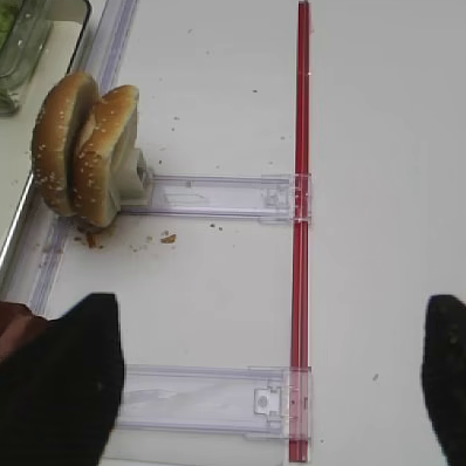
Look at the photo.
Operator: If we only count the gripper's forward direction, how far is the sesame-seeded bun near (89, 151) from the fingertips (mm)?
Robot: 204 mm
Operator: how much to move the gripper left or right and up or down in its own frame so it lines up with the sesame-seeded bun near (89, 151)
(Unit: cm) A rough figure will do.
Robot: 10 cm to the left, 3 cm down
